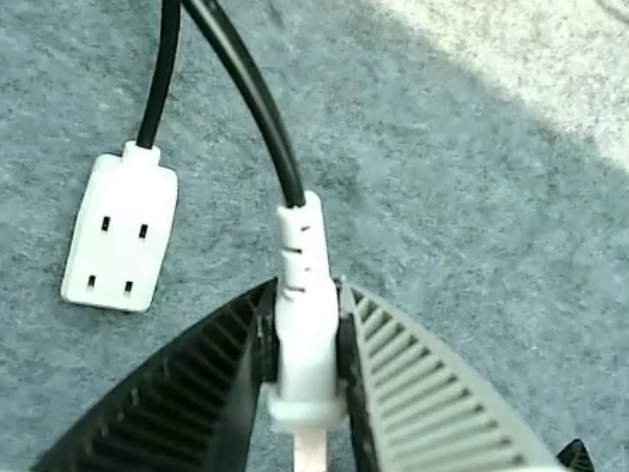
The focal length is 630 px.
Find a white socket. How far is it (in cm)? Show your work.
Position in the image: (121, 228)
Opposite edges: (103, 306), (143, 147)
Apparent span = √((143 − 103)² + (306 − 147)²) = 164 px
True span ≈ 5.5 cm
Distance from the camera = focal length × true span / apparent span = 630 × 5.5 / 164 = 21.1 cm
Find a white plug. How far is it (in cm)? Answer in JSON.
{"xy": [304, 345], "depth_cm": 11.7}
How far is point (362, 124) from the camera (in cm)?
23.6
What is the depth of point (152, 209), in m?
0.207
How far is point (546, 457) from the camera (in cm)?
8.1
